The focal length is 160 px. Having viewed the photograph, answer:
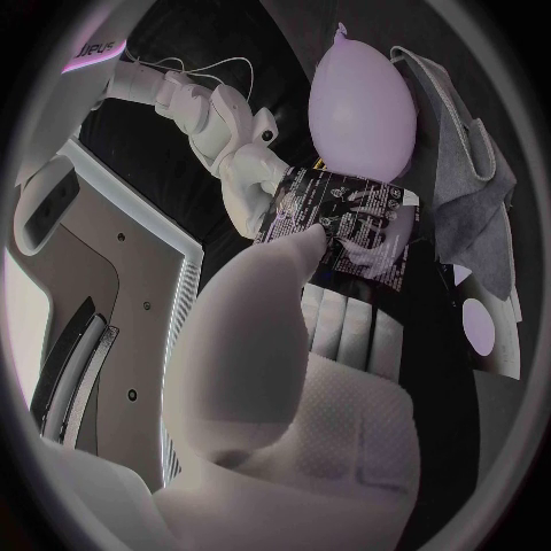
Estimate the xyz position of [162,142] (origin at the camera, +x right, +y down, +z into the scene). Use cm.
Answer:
(-91.1, -84.8, 87.2)

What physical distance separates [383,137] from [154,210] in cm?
180.5

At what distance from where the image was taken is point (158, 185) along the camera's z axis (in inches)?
44.18

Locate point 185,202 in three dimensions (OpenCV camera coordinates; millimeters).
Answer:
(-902, -577, 1319)

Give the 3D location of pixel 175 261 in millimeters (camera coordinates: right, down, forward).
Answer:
(-1016, -116, 1360)

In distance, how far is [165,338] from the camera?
3.622 ft

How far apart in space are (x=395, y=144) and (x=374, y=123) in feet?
0.114

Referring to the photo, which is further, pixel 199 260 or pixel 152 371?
pixel 199 260

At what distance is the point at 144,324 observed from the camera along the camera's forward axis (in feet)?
3.228

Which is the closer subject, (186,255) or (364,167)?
(364,167)

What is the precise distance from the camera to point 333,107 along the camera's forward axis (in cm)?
14.2

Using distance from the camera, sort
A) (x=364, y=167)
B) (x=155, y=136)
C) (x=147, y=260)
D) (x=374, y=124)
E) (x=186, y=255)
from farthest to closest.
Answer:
(x=186, y=255)
(x=147, y=260)
(x=155, y=136)
(x=364, y=167)
(x=374, y=124)

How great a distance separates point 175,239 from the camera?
1400 mm

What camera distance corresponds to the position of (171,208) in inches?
52.32

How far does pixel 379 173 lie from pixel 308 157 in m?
1.062

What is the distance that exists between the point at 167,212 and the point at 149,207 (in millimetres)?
193

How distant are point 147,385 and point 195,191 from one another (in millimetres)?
1411

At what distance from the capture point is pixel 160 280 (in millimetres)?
1188

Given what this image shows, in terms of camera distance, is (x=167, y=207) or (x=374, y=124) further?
(x=167, y=207)

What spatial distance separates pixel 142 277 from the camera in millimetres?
1060

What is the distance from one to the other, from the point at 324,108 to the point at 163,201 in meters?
1.679

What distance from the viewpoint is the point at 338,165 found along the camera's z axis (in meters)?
0.189

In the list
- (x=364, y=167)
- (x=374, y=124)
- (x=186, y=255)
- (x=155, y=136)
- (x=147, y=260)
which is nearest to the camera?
(x=374, y=124)
